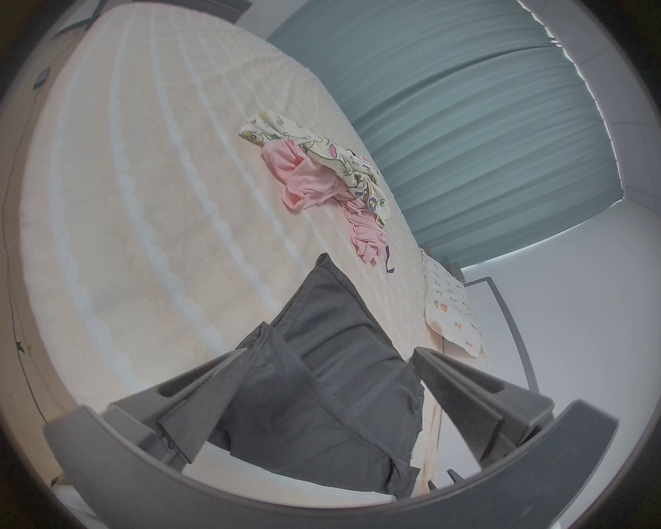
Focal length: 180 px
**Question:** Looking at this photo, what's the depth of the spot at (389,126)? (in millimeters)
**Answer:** roughly 1181 mm

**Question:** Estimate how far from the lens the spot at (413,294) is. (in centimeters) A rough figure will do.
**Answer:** roughly 68 cm

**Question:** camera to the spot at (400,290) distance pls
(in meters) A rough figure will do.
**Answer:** roughly 0.58 m

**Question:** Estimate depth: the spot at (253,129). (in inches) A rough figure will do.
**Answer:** roughly 10 in

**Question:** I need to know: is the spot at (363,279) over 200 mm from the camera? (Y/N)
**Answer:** Y

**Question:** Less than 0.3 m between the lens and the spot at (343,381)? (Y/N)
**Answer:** Y

